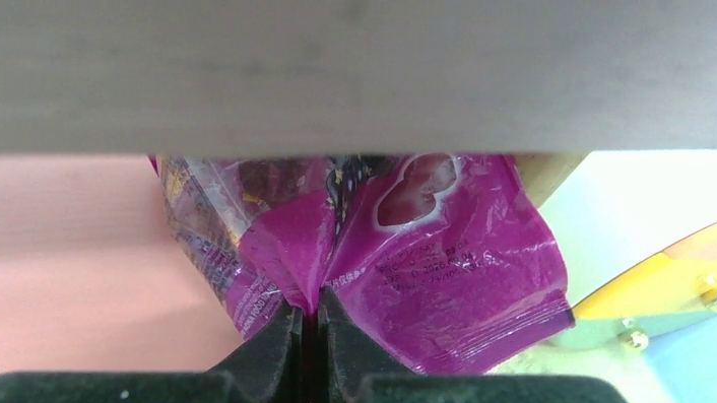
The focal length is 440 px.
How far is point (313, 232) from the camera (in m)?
0.131
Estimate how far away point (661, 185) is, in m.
0.281
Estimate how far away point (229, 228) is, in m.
0.137
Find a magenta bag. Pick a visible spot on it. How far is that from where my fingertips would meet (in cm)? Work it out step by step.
Where the fingertips would meet: pixel (310, 296), depth ≈ 15.0 cm
Magenta bag: pixel (412, 230), depth ≈ 14.7 cm
Forward = object depth − fingertip depth = 14.7 − 15.0 = -0.3 cm
Right of the fingertips ≈ 3.4 cm
Down from the fingertips ≈ -2.2 cm
Total distance = √(forward² + right² + down²) = √((-0.3)² + 3.4² + (-2.2)²) = 4.1 cm
